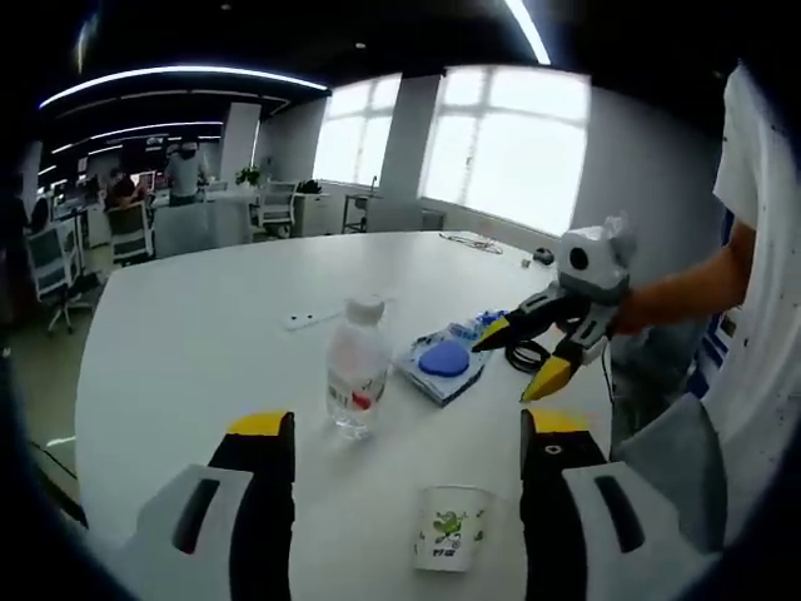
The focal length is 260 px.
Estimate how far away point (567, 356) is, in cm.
19.1
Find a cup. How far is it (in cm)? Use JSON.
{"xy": [457, 510], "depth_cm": 15.9}
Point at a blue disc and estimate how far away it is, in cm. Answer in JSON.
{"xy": [446, 359], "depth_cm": 44.1}
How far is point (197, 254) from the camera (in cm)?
67.7
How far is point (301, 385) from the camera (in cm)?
33.3
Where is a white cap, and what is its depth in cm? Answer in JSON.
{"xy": [363, 312], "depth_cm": 21.8}
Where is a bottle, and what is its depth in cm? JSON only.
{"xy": [359, 349], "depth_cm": 22.6}
